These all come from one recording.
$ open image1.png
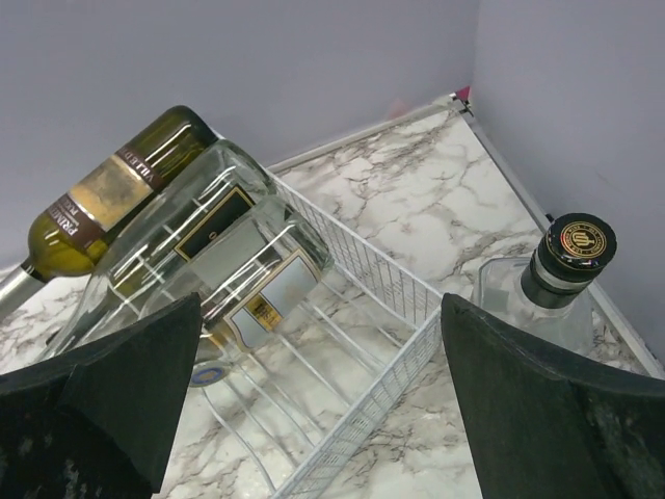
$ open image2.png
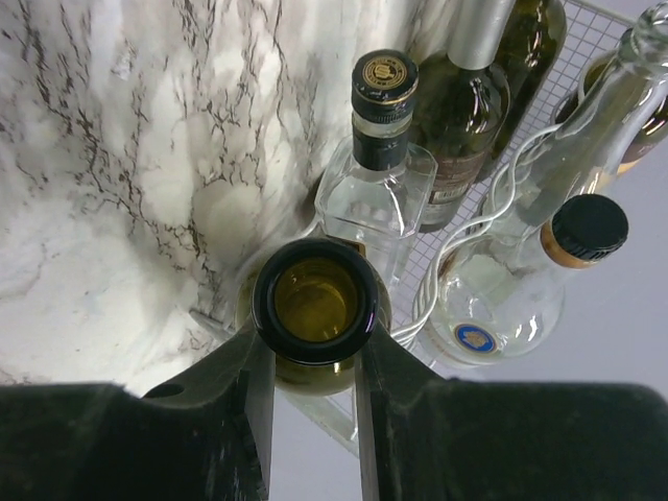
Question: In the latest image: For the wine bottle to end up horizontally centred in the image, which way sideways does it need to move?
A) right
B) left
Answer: B

